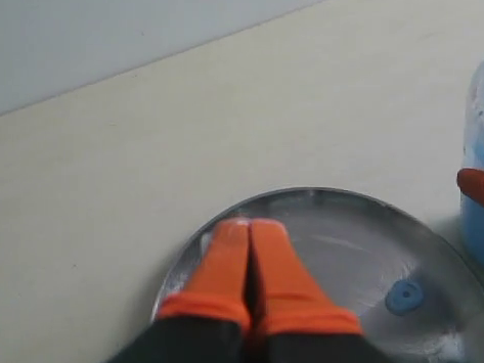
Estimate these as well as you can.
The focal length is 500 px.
The real width of the soap seen at (403, 293) is roughly 3.0 cm.
The plate seen at (352, 236) has a depth from the camera of 43.6 cm.
